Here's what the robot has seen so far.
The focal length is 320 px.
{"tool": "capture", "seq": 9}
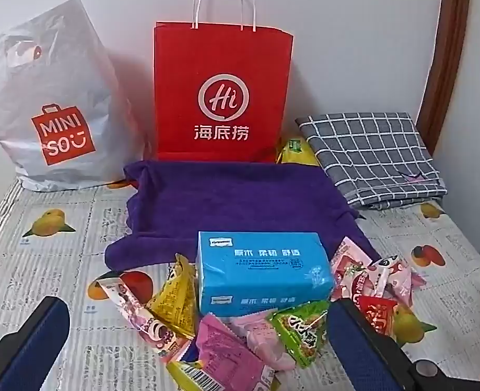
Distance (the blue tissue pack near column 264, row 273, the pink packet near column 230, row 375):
0.131 m
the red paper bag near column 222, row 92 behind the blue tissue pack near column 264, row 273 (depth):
0.170 m
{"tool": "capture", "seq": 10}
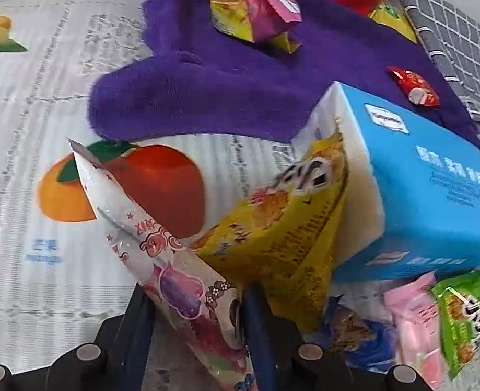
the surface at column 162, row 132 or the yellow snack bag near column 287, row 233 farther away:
the surface at column 162, row 132
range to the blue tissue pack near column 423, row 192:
0.133 m
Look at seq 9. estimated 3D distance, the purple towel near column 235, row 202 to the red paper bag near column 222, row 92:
0.184 m
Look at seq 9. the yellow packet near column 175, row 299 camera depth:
0.322 m
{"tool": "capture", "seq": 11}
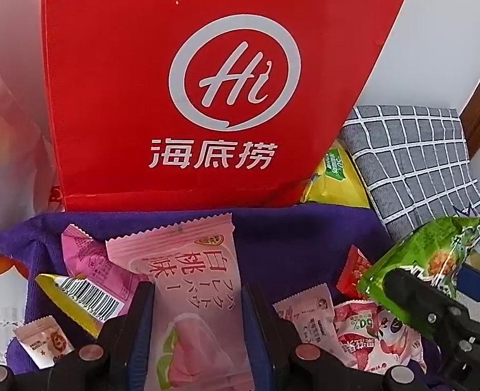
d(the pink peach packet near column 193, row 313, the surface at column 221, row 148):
0.146 m
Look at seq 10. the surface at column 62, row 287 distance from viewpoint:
0.113 m
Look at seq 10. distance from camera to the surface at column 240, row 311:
0.105 m
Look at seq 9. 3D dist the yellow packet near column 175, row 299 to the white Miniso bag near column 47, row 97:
0.348 m
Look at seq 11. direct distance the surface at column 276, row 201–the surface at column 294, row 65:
0.141 m
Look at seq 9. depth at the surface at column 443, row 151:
0.745 m
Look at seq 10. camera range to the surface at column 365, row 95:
0.156 m
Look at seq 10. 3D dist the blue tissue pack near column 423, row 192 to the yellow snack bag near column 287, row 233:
0.072 m
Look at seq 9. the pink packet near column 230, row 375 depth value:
0.231 m
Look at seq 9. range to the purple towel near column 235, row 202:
0.538 m
